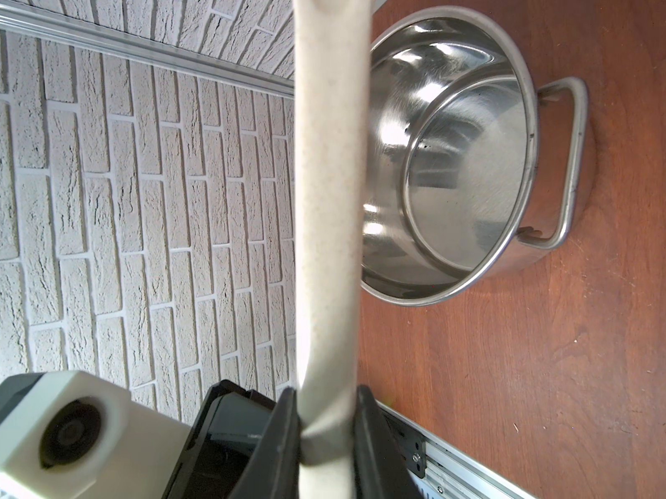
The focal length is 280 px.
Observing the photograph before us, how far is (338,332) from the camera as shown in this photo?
0.238 ft

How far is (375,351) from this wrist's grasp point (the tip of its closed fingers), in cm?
51.3

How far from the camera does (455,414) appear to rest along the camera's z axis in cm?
44.4

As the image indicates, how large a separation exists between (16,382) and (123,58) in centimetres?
71.4

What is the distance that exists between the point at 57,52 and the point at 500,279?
861 mm

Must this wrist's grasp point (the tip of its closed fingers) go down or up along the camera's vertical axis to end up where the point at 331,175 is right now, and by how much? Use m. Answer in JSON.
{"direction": "up", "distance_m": 0.065}

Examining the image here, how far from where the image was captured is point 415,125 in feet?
1.39

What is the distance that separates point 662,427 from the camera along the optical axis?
27.0 centimetres

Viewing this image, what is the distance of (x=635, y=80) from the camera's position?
0.27 metres

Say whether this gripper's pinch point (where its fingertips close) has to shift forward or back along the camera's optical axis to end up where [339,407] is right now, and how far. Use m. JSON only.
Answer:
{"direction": "back", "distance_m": 0.020}

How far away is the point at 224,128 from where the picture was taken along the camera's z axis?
70.4 centimetres

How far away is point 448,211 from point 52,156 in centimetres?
72.0

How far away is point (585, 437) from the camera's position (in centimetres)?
31.5

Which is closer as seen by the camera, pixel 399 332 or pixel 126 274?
pixel 399 332

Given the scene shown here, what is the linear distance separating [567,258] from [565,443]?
0.653 ft

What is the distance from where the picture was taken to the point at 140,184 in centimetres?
59.9

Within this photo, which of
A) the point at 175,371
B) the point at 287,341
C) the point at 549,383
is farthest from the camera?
the point at 287,341

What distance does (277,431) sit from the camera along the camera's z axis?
74 millimetres

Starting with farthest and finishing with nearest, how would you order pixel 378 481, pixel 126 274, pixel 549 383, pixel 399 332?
1. pixel 126 274
2. pixel 399 332
3. pixel 549 383
4. pixel 378 481

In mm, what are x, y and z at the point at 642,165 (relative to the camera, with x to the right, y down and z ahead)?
(288, -73, 266)

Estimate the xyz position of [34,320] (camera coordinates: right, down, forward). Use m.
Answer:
(-0.548, 0.122, 0.505)

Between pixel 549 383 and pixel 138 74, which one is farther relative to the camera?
pixel 138 74

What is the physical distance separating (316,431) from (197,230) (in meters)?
0.68

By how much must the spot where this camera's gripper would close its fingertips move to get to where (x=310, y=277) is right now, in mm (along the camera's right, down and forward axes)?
(-4, -43, -26)

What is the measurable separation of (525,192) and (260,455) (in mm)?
207

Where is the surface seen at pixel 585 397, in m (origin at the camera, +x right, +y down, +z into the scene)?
(0.274, 0.150, 0.313)

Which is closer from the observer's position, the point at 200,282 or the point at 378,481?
the point at 378,481
